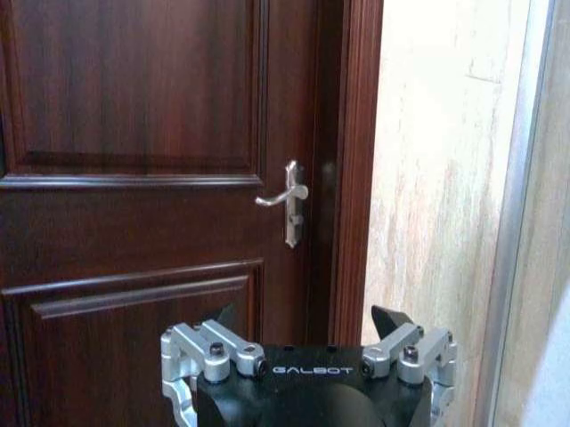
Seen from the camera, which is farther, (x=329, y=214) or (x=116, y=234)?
(x=329, y=214)

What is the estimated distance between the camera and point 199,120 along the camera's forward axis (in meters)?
0.587

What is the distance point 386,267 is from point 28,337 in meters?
0.735

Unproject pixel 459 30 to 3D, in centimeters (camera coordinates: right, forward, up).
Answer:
(41.1, 70.6, 34.2)

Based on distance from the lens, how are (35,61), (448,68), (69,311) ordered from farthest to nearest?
1. (448,68)
2. (69,311)
3. (35,61)

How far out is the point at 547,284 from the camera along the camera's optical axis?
2.576ft

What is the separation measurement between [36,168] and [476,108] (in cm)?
97.7

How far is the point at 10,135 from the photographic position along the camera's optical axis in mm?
472

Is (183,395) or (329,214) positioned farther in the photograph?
(329,214)

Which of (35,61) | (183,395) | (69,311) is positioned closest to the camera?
(183,395)

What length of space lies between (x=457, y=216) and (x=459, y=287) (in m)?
0.162

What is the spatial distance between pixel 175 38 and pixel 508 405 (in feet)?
3.776

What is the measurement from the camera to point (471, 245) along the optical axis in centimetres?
82.6

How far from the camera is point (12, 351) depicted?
1.682 feet

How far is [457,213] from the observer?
2.578 feet

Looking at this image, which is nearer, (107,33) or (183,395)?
(183,395)

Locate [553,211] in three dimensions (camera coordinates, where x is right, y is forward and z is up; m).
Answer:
(0.700, 0.773, 0.012)

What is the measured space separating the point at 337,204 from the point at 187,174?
0.318 meters

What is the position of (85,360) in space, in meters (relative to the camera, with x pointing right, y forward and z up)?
(-0.399, 0.560, -0.210)

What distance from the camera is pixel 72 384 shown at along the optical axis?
557mm

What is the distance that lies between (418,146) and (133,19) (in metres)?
0.634

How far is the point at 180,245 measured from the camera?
1.975ft

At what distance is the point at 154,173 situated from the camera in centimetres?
56.5
